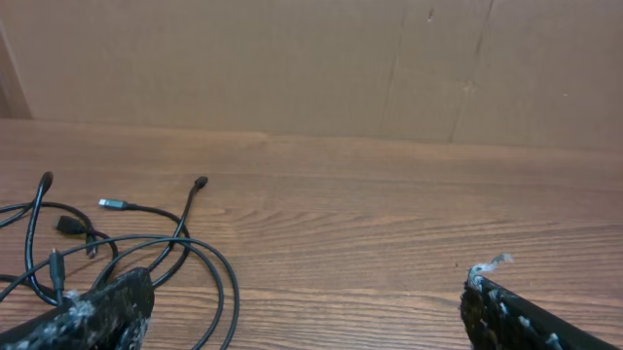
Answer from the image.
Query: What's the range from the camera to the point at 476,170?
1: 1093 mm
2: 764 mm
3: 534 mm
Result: 3
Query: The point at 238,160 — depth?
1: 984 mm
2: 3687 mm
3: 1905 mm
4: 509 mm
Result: 4
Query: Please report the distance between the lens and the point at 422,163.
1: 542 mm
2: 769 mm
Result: 1
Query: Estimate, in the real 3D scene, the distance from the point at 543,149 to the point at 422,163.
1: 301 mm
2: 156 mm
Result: 1
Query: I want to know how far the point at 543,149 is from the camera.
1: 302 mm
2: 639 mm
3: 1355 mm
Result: 2
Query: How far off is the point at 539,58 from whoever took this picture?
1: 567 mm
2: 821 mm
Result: 1
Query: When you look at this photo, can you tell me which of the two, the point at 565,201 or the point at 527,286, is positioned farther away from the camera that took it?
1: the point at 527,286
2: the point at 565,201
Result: 2
